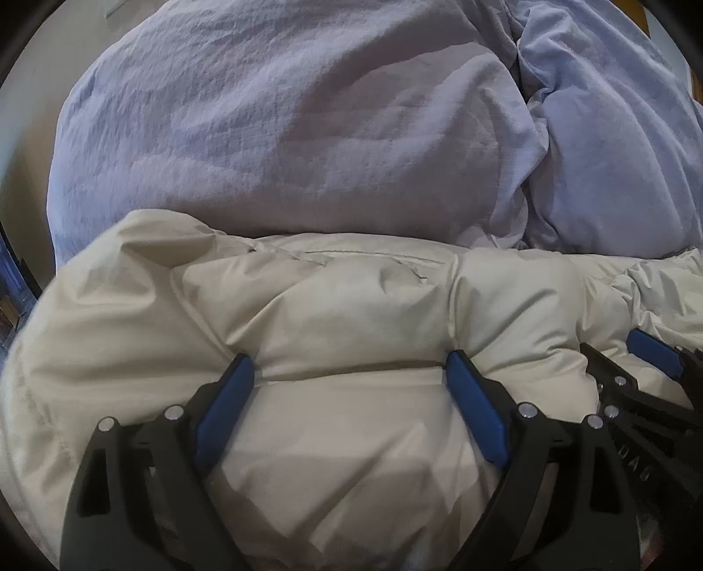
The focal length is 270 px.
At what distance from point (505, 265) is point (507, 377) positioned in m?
0.050

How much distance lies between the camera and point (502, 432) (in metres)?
0.063

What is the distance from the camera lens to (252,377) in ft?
0.348

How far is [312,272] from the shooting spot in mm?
121

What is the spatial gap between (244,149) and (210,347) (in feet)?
0.365

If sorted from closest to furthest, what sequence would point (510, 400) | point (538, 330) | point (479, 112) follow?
point (510, 400) → point (538, 330) → point (479, 112)

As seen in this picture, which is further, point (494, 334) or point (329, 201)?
point (329, 201)

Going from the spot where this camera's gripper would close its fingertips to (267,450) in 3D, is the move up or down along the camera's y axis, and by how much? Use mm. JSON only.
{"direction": "down", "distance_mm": 23}

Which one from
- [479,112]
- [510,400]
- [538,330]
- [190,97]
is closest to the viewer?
[510,400]

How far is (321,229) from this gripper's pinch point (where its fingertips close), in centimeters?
8.2

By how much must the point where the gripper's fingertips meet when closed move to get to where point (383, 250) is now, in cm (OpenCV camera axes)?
(1.9, -5.5, 1.6)

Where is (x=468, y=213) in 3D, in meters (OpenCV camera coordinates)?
(0.088, -0.055, 0.182)

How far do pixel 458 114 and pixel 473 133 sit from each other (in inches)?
0.70

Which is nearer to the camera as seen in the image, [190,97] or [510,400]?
[510,400]

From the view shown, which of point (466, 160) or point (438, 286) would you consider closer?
point (438, 286)

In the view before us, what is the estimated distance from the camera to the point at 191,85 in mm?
118

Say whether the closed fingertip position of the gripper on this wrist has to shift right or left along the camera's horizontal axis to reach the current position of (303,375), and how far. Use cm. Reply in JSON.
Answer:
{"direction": "left", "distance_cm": 2.0}

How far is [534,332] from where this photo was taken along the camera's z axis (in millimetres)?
96

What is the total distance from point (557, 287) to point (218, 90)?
0.716 ft

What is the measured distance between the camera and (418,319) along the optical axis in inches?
4.10

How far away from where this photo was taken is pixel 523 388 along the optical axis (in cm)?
9.0

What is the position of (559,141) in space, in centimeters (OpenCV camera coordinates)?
(16.6, -11.5, 14.2)

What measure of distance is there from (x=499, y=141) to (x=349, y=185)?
121 millimetres

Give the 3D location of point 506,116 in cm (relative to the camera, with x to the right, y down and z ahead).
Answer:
(11.6, -12.6, 14.5)

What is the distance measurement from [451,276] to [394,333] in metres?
0.036

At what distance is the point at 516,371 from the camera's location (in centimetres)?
9.8

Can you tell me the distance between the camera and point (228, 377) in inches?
3.53
